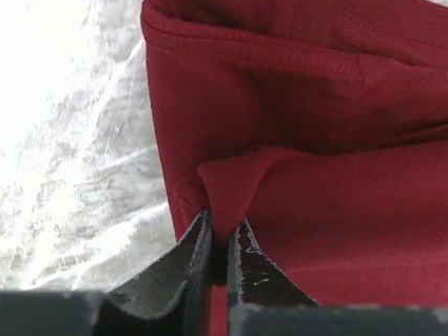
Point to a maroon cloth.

<348, 183>

